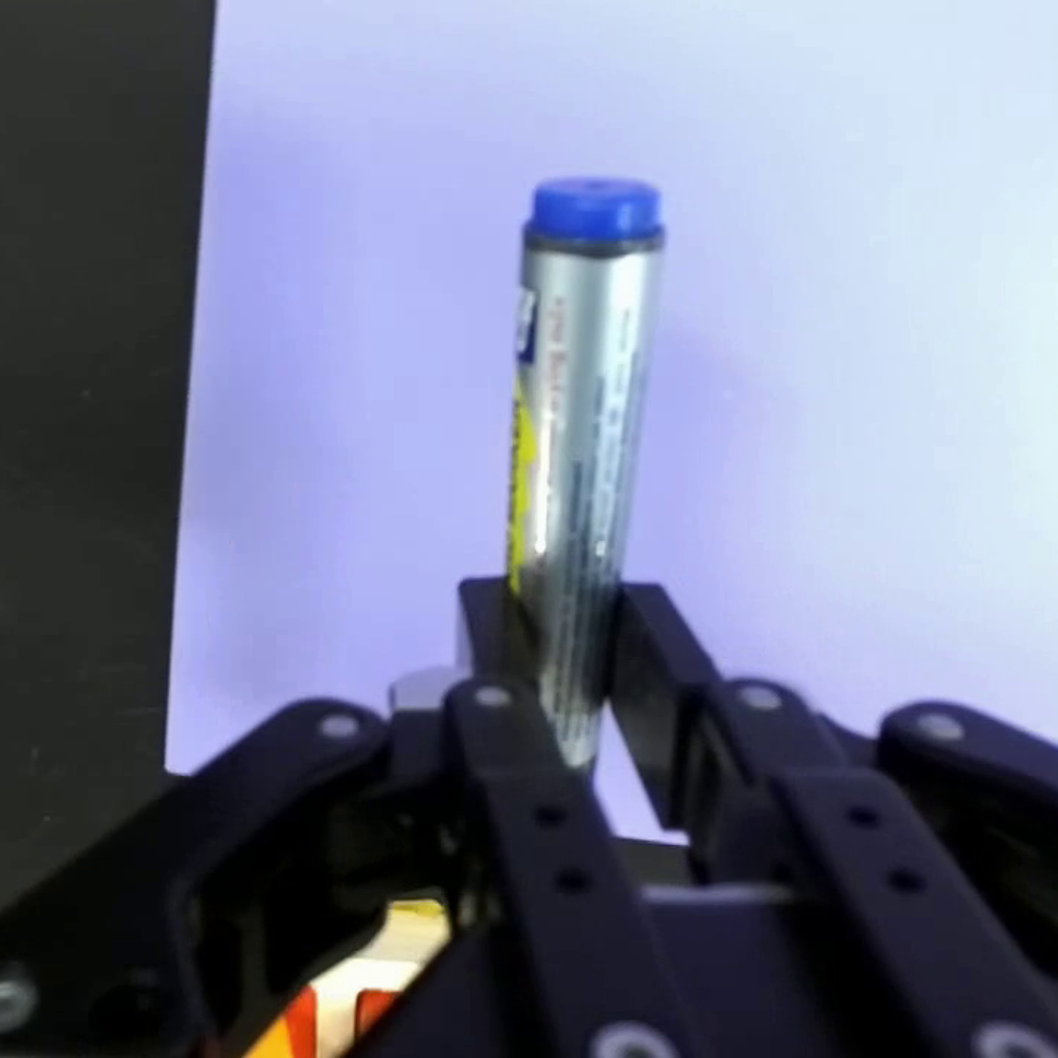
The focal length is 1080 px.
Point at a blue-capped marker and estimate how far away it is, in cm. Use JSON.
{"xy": [595, 222], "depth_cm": 13.1}
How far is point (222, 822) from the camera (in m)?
0.103
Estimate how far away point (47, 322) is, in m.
0.217
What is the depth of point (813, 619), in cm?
24.4
